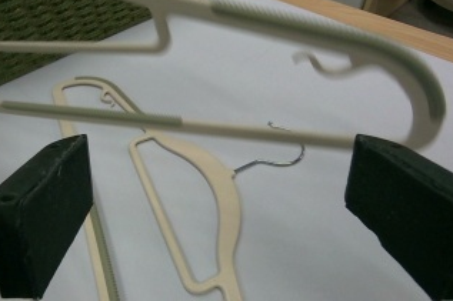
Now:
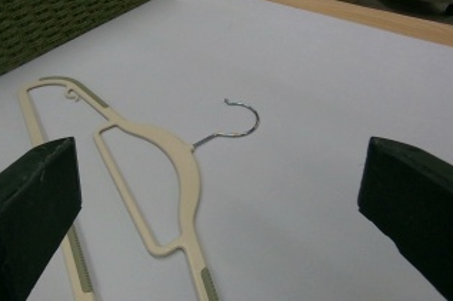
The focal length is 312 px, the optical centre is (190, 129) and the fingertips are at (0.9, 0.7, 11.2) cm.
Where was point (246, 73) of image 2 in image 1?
[291, 95]
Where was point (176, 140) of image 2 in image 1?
[216, 162]
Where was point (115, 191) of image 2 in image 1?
[150, 213]
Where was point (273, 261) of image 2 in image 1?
out of view
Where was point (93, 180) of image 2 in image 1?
[127, 196]
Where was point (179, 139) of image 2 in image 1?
[219, 161]
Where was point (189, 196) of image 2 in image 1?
[228, 227]
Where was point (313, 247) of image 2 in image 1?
out of view
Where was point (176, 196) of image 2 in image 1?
[214, 226]
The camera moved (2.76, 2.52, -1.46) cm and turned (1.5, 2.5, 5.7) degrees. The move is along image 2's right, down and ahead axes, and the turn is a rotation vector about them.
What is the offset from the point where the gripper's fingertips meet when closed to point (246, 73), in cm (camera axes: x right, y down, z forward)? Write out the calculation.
In image 1: (291, 95)
Lens distortion: small
With the camera's turn undone = (291, 95) rotated by (-1.5, -2.5, -5.7) degrees = (273, 95)
Parallax in x = 273 − 246 = 27 px
Pixels from centre = 273 − 190 = 83 px
Depth = (focal length × move right − pixels from centre × move ahead) ÷ parallax = (312 × 2.76 − 83 × (-1.46)) ÷ 27 = (861.12 − (-121.18)) ÷ 27 = 982.3 ÷ 27 = 36.4 cm
Right of the camera = (x − centre x) × depth ÷ focal length = (246 − 190) × 36.4 ÷ 312 = 6.5 cm
Down from the camera = (y − centre y) × depth ÷ focal length = (73 − 129) × 36.4 ÷ 312 = -6.5 cm
From the fingertips = (right, down, depth) − fingertips = (6.5, -6.5, 36.4) − (0.9, 0.7, 11.2) = (5.6, -7.2, 25.2) cm
If I closed now, would that point be between the fingertips? no
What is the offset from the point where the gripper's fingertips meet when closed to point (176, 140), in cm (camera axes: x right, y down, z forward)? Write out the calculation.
In image 1: (216, 162)
Lens distortion: small
With the camera's turn undone = (216, 162) rotated by (-1.5, -2.5, -5.7) degrees = (206, 168)
Parallax in x = 206 − 176 = 30 px
Pixels from centre = 206 − 190 = 16 px
Depth = (focal length × move right − pixels from centre × move ahead) ÷ parallax = (312 × 2.76 − 16 × (-1.46)) ÷ 30 = (861.12 − (-23.36)) ÷ 30 = 884.48 ÷ 30 = 29.5 cm
Right of the camera = (x − centre x) × depth ÷ focal length = (176 − 190) × 29.5 ÷ 312 = -1.3 cm
Down from the camera = (y − centre y) × depth ÷ focal length = (140 − 129) × 29.5 ÷ 312 = 1.0 cm
From the fingertips = (right, down, depth) − fingertips = (-1.3, 1.0, 29.5) − (0.9, 0.7, 11.2) = (-2.2, 0.3, 18.3) cm
If I closed now, would that point be between the fingertips? no
